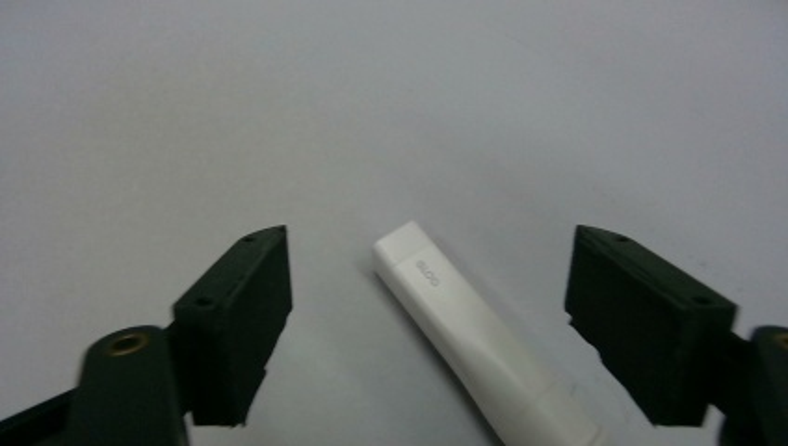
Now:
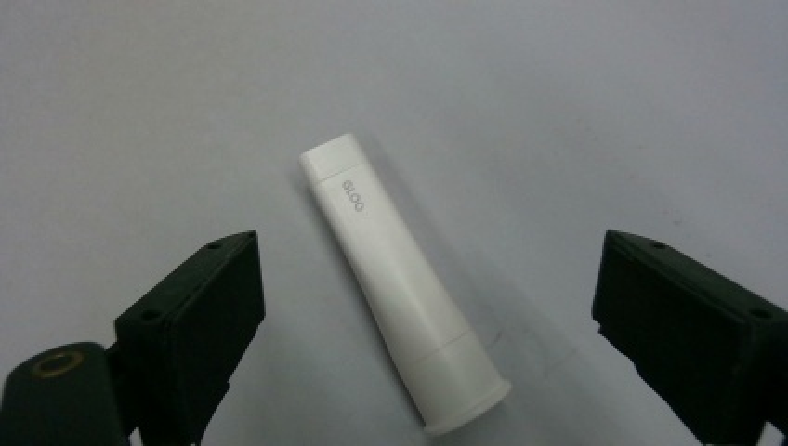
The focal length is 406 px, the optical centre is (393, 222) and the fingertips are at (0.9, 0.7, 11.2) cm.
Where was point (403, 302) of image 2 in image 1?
[492, 364]
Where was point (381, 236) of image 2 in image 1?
[458, 307]
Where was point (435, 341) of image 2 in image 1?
[528, 395]
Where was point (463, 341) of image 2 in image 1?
[553, 392]
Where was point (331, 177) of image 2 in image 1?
[404, 259]
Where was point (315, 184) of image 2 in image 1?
[390, 267]
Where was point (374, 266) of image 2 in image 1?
[455, 335]
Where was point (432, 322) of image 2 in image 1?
[520, 379]
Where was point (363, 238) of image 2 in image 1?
[443, 310]
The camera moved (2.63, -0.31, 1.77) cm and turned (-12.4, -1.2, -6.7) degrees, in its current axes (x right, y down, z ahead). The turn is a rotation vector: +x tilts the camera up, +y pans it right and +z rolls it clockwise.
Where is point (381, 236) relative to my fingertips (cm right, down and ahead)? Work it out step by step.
Match in image 1: (458, 307)
Lens distortion: small
With the camera's turn undone = (458, 307) rotated by (12.4, 1.2, 6.7) degrees = (460, 226)
Shift in x = 460 − 381 = 79 px
Pixels from centre = 460 − 393 = 67 px
Depth = (focal length × move right − pixels from centre × move ahead) / shift = (406 × 2.63 − 67 × 1.77) / 79 = (1067.78 − 118.59) / 79 = 949.19 / 79 = 12.0 cm
Right of the camera = (x − centre x) × depth / focal length = (381 − 393) × 12.0 / 406 = -0.4 cm
Down from the camera = (y − centre y) × depth / focal length = (236 − 222) × 12.0 / 406 = 0.4 cm
From the fingertips = (right, down, depth) − fingertips = (-0.4, 0.4, 12.0) − (0.9, 0.7, 11.2) = (-1.3, -0.3, 0.8) cm
Between the fingers? maybe
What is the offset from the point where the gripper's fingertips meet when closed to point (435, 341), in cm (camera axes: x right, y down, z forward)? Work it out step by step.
Match in image 1: (528, 395)
Lens distortion: small
With the camera's turn undone = (528, 395) rotated by (12.4, 1.2, 6.7) degrees = (513, 313)
Shift in x = 513 − 435 = 78 px
Pixels from centre = 513 − 393 = 120 px
Depth = (focal length × move right − pixels from centre × move ahead) / shift = (406 × 2.63 − 120 × 1.77) / 78 = (1067.78 − 212.4) / 78 = 855.38 / 78 = 11.0 cm
Right of the camera = (x − centre x) × depth / focal length = (435 − 393) × 11.0 / 406 = 1.1 cm
Down from the camera = (y − centre y) × depth / focal length = (341 − 222) × 11.0 / 406 = 3.2 cm
From the fingertips = (right, down, depth) − fingertips = (1.1, 3.2, 11.0) − (0.9, 0.7, 11.2) = (0.2, 2.5, -0.2) cm
Between the fingers? no
